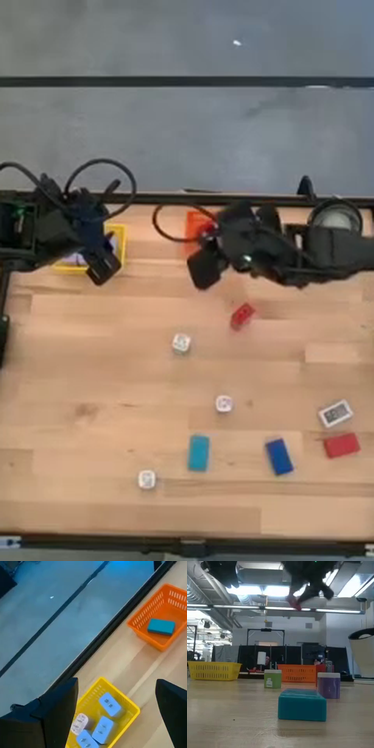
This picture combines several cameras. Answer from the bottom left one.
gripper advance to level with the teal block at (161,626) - 32.1 cm
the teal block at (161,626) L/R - Right
